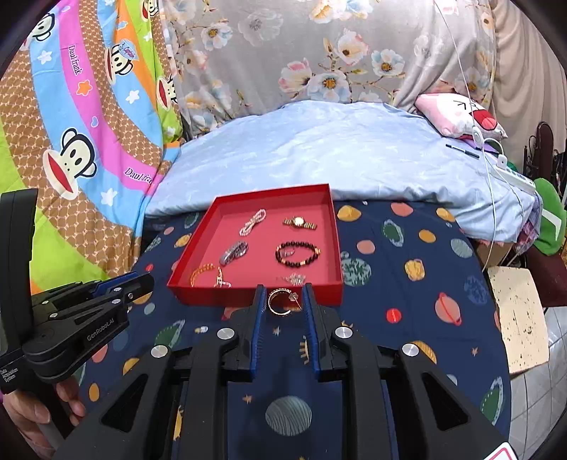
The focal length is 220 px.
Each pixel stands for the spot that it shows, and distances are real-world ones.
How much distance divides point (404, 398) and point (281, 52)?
3.902 ft

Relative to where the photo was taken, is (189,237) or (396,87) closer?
(189,237)

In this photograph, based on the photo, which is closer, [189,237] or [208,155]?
[189,237]

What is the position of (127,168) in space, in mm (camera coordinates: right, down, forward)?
(-523, -233, 567)

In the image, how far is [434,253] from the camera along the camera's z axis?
0.973 feet

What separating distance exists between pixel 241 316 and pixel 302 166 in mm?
488

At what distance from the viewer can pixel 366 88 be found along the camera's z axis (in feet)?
2.827

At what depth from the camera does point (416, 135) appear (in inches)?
25.98

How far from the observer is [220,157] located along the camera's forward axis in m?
0.672

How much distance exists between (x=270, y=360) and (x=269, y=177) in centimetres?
39.7

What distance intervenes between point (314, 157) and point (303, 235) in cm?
27.6

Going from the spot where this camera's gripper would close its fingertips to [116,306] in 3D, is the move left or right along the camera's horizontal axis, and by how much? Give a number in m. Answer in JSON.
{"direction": "left", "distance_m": 0.108}

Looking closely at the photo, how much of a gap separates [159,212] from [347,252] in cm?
47.1

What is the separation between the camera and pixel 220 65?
2.716ft

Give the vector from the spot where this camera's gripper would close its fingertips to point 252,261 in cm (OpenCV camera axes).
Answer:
(-5.5, 0.2, 22.7)

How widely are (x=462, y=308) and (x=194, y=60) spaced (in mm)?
1377

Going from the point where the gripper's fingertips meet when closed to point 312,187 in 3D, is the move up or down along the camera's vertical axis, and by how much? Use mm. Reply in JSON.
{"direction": "up", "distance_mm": 135}

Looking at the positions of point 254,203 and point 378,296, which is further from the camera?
point 254,203

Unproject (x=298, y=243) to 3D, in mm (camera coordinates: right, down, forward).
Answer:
(23, 8, 363)

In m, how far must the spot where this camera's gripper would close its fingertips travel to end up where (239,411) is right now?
0.172

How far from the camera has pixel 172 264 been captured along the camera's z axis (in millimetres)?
385

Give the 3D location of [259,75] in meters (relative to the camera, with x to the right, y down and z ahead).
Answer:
(-0.126, -0.826, 0.883)

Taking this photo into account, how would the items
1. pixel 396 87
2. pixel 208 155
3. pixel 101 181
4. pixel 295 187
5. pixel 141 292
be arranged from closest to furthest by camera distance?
1. pixel 141 292
2. pixel 295 187
3. pixel 101 181
4. pixel 208 155
5. pixel 396 87

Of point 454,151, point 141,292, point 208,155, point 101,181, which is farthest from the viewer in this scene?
point 208,155

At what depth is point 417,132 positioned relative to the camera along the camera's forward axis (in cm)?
68.2

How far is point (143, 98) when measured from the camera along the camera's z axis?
624 millimetres

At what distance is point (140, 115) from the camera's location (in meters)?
0.629
